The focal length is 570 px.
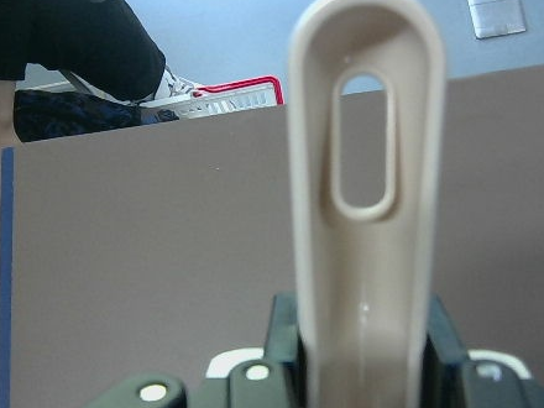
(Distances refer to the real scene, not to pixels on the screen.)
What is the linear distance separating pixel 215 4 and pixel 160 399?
1.50 metres

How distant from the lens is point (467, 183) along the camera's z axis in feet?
1.25

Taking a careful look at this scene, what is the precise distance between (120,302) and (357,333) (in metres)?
0.29

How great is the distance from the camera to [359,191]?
39.4 centimetres

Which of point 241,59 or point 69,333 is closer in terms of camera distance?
point 69,333

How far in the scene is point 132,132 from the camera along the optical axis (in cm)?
43.9

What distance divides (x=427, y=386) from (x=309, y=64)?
0.250ft

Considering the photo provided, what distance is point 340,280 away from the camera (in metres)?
0.14

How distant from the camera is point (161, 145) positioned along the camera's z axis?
1.414 ft

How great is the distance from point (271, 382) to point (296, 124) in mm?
50

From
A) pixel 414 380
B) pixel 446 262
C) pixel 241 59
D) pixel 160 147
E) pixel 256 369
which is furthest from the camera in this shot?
pixel 241 59

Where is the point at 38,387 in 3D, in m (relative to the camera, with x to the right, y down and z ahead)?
(-0.155, 0.123, 0.394)

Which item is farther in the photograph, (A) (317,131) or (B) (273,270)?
(B) (273,270)

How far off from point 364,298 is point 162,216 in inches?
11.61

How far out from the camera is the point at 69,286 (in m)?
0.41

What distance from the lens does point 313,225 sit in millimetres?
127

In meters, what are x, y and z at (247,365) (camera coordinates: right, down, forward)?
(-0.005, 0.031, 0.112)

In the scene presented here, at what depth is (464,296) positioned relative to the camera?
14.07 inches

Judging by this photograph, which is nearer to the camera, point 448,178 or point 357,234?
point 357,234

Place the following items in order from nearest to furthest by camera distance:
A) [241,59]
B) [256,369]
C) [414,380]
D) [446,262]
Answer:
[256,369] < [414,380] < [446,262] < [241,59]

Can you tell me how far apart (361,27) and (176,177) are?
1.057ft

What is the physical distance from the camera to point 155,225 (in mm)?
416

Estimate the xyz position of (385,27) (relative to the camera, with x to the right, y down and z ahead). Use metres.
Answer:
(0.022, -0.035, 0.112)
